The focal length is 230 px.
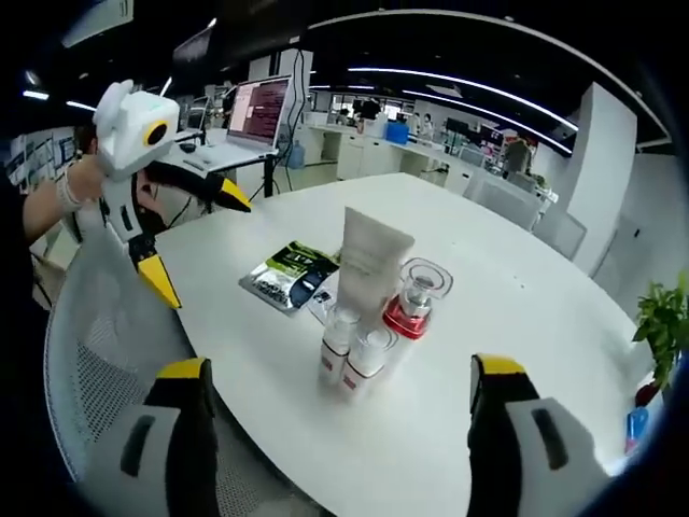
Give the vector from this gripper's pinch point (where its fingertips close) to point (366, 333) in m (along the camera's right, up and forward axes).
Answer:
(0.007, -0.002, 0.039)

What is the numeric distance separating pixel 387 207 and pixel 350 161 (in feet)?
8.160

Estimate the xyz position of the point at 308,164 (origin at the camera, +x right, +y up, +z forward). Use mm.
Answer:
(-561, 1554, 3496)

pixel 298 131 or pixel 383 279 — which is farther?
pixel 298 131

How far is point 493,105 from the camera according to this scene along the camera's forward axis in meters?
3.402

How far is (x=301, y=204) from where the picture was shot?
61.3 centimetres

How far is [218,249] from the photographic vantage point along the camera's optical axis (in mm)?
406

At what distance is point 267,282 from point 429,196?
0.750 metres

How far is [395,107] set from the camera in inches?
178.33

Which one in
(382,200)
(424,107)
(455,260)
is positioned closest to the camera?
(455,260)

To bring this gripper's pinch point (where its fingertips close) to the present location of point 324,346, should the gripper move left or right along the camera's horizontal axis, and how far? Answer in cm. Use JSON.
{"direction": "left", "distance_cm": 2.8}

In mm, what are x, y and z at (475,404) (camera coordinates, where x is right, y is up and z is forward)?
(56, -62, 69)

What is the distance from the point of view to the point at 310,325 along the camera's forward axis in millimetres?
301

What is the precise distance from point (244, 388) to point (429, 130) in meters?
5.637

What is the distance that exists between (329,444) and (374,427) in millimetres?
52

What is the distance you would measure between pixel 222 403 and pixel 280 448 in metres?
0.083

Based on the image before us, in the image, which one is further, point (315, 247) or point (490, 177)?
point (490, 177)

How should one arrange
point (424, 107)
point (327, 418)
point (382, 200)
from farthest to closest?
point (424, 107)
point (382, 200)
point (327, 418)

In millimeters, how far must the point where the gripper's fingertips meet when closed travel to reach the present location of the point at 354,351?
46

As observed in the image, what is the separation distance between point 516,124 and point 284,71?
5.009m

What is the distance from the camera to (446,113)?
4125 mm

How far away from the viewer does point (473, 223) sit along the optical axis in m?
0.708

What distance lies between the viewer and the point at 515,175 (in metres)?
2.379

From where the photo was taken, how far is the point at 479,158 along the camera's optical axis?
2.571m

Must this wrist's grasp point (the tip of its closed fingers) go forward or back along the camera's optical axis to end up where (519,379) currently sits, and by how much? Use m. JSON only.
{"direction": "back", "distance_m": 0.067}

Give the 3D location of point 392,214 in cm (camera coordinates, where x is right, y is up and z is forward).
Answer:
(14.5, 12.6, 63.9)

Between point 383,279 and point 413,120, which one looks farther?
point 413,120
